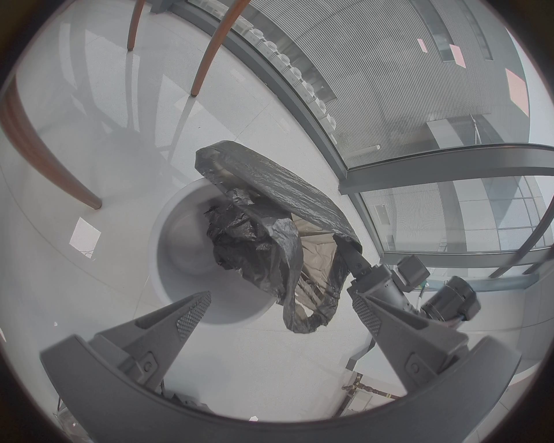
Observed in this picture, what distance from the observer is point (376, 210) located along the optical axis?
1.161 m

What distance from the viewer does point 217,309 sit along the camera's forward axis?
213mm

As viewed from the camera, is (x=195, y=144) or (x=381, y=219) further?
(x=381, y=219)

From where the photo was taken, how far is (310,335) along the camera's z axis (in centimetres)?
69.6

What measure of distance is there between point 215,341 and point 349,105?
110.8 centimetres

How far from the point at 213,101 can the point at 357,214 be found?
1210 millimetres

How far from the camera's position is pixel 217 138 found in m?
0.418

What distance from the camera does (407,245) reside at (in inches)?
55.12

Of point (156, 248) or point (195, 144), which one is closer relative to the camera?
point (156, 248)

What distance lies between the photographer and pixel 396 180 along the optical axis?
26.30 inches

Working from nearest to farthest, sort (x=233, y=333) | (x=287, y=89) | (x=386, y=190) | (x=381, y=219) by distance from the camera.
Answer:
(x=233, y=333)
(x=287, y=89)
(x=386, y=190)
(x=381, y=219)

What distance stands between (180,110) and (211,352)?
2.426 feet

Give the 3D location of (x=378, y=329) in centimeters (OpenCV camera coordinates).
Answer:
(5.6, 5.9, 6.2)

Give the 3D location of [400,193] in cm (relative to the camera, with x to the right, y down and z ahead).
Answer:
(89.3, -20.5, 88.8)

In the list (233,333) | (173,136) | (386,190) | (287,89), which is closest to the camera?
(173,136)

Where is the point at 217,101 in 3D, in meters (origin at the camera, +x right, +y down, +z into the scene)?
(-0.208, -0.419, 0.408)

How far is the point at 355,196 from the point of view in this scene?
1.038 meters

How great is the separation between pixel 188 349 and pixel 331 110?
113.6 cm

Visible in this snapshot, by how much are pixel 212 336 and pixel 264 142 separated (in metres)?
0.691

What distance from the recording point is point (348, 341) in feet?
3.622

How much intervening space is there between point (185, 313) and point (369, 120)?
3.081ft

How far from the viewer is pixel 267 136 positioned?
55.5 cm

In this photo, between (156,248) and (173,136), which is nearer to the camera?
(156,248)
